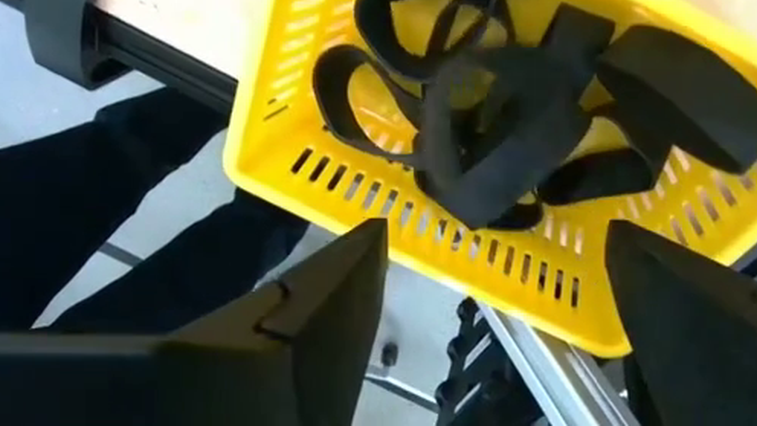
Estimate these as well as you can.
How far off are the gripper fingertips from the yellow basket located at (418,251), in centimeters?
The separation between the fingertips and the yellow basket located at (418,251) measures 6.8 centimeters.
